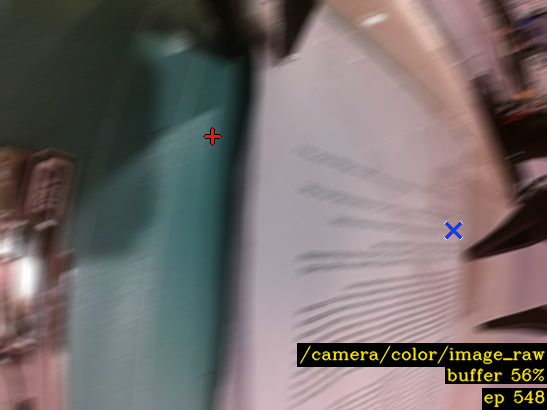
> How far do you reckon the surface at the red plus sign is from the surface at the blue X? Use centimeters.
18.4 centimetres
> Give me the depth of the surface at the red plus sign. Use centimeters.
8.9 centimetres
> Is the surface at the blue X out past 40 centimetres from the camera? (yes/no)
no
